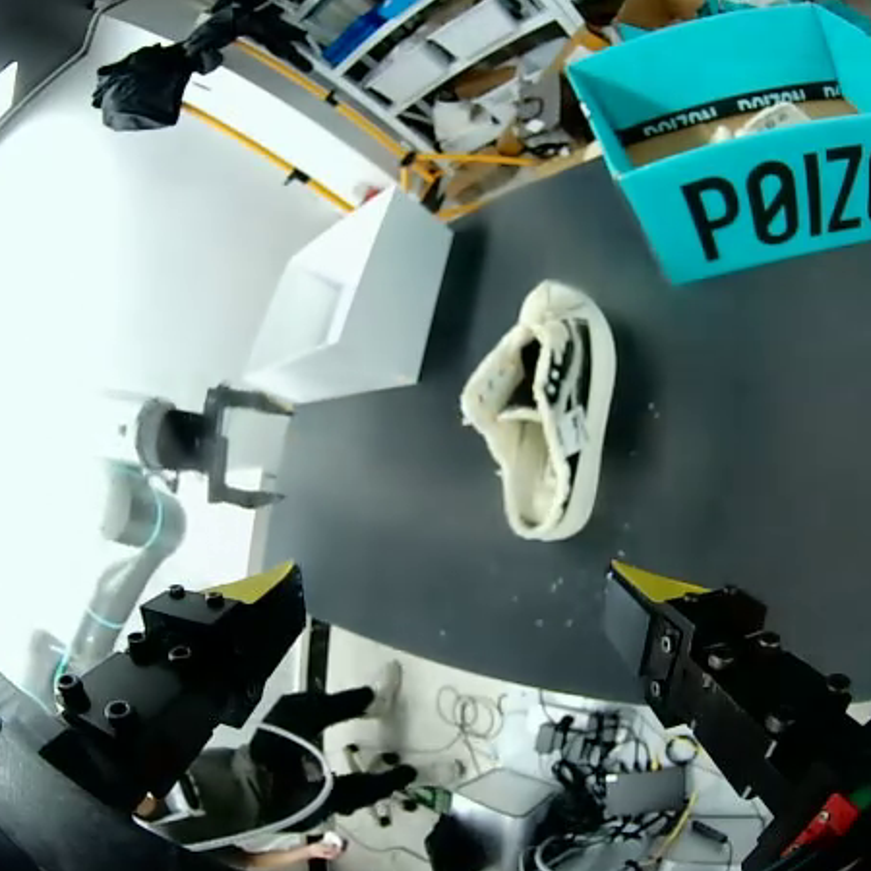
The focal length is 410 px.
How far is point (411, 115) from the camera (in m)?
2.06
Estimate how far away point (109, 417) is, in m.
1.12
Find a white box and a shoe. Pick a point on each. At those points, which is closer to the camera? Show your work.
White box: pixel (349, 316), depth ≈ 50.1 cm
Shoe: pixel (539, 393), depth ≈ 32.3 cm
Compare the depths: 32.3 < 50.1
Closer to the camera: shoe
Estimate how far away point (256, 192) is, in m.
1.68
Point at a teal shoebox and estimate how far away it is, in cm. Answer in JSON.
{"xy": [645, 105], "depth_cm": 37.3}
